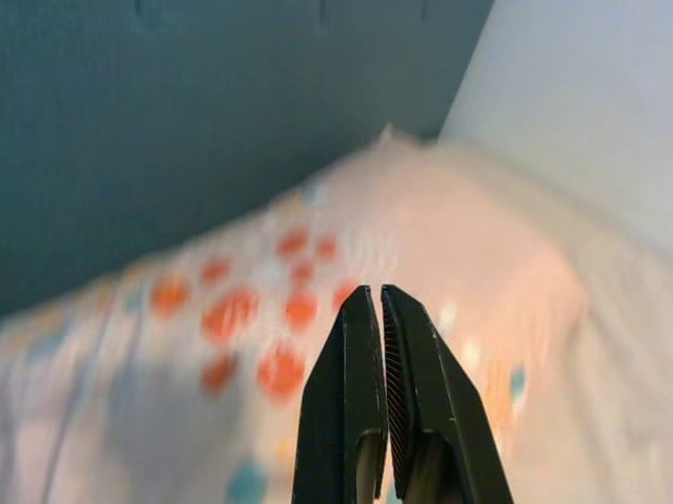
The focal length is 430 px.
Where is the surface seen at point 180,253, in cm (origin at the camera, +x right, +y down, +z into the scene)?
(-14.7, 0.6, 39.1)

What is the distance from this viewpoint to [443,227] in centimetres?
44.3

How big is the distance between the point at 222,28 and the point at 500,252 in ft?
1.18

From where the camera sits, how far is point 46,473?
244 millimetres

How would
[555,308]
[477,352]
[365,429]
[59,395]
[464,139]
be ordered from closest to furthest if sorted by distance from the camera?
[365,429]
[59,395]
[477,352]
[555,308]
[464,139]

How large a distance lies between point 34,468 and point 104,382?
0.06m

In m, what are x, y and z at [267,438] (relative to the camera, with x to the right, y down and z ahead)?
(-0.045, 0.117, 0.260)

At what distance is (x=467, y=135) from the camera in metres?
0.93

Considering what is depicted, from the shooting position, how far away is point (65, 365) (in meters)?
0.28

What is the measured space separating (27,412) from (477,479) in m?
0.30

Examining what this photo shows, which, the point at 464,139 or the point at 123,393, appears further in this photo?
the point at 464,139

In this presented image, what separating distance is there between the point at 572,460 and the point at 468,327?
224 millimetres

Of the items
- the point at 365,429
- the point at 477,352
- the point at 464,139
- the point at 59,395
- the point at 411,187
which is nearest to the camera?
the point at 365,429

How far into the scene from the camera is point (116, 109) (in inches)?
15.42

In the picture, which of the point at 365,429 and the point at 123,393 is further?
the point at 123,393

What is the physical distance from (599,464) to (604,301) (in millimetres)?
283

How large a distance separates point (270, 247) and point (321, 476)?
32.9cm

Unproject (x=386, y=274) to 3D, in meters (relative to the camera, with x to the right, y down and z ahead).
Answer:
(0.042, 0.025, 0.385)

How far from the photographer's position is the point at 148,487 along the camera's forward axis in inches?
9.32

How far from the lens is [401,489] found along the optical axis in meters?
0.08

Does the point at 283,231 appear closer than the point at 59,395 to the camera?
No

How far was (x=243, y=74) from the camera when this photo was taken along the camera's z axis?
0.47 meters

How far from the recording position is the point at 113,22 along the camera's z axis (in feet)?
1.14
